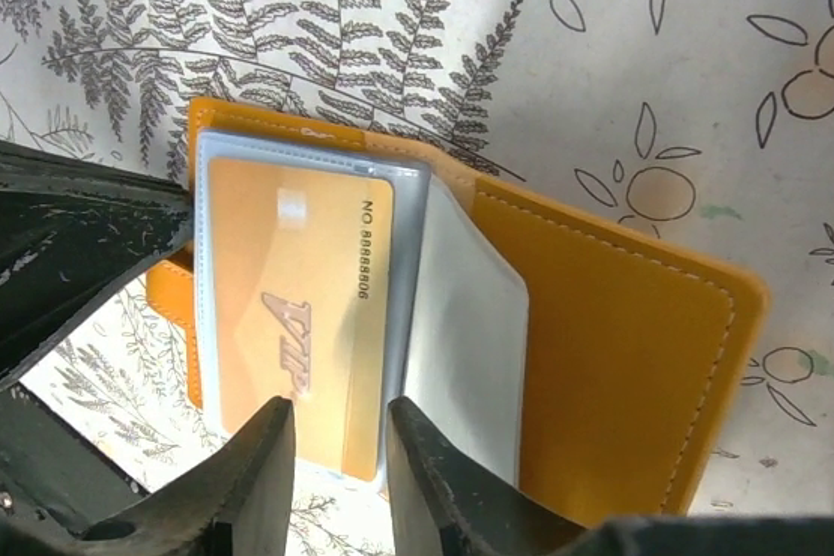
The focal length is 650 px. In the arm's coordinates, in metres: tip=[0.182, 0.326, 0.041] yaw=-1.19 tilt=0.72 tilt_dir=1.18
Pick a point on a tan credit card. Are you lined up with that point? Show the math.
Tan credit card: at (298, 220)
Spot straight below the gripper: (385, 375)
Gap right in the picture ≈ -0.025 m
Gap up in the picture ≈ 0.038 m
Picture right, in the arm's axes = (cos(yaw), sin(yaw)) = (cos(-1.19), sin(-1.19)) = (0.372, -0.928)
Picture up, in the arm's axes = (-sin(yaw), cos(yaw)) = (0.928, 0.372)
Move = gap right × picture right + gap up × picture up = -0.025 × (0.372, -0.928) + 0.038 × (0.928, 0.372) = (0.026, 0.037) m
Target = tip + move = (0.182, 0.326) + (0.026, 0.037) = (0.208, 0.363) m
Distance to move = √(0.026² + 0.037²) = 0.045 m
Lined up (within 0.02 m)? 0.045 ≥ 0.02, so no
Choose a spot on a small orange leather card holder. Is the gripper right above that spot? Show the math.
Small orange leather card holder: at (643, 323)
Spot straight below the gripper: (385, 375)
Gap right in the picture ≈ 0.058 m
Gap up in the picture ≈ 0.026 m
Picture right, in the arm's axes = (cos(yaw), sin(yaw)) = (cos(-1.19), sin(-1.19)) = (0.372, -0.928)
Picture up, in the arm's axes = (-sin(yaw), cos(yaw)) = (0.928, 0.372)
Move = gap right × picture right + gap up × picture up = 0.058 × (0.372, -0.928) + 0.026 × (0.928, 0.372) = (0.046, -0.044) m
Target = tip + move = (0.182, 0.326) + (0.046, -0.044) = (0.228, 0.282) m
Distance to move = √(0.046² + (-0.044)²) = 0.064 m
Lined up (within 0.02 m)? 0.064 ≥ 0.02, so no
